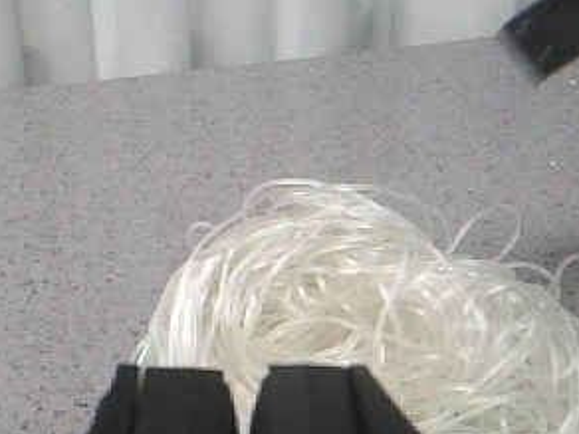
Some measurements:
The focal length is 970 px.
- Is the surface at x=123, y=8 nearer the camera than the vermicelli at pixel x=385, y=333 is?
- no
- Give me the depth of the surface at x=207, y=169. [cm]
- 57.2 centimetres.
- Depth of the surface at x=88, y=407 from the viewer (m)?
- About 0.397 metres.
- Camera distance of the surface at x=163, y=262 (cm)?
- Somewhere near 48.7 centimetres.
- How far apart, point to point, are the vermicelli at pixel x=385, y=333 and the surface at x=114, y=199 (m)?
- Best guess: 0.262 metres.
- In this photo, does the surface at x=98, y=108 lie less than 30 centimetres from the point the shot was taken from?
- no
